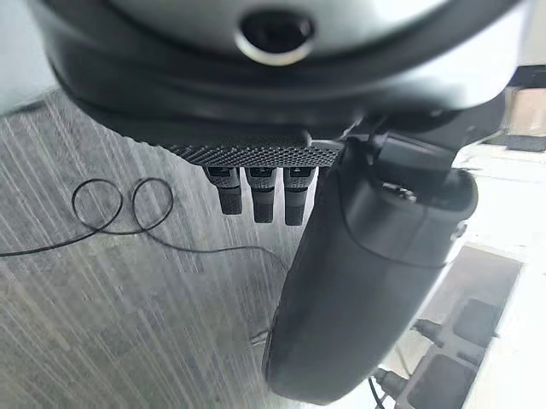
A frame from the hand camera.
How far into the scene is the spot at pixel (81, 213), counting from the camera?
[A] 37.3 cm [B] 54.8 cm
B
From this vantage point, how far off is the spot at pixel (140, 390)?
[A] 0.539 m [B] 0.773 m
B
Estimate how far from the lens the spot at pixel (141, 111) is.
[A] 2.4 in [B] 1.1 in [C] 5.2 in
A
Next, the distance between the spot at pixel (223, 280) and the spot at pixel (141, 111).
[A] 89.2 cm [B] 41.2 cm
A
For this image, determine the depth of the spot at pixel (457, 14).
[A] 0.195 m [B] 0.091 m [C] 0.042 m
C
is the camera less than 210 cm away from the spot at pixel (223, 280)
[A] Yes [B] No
A
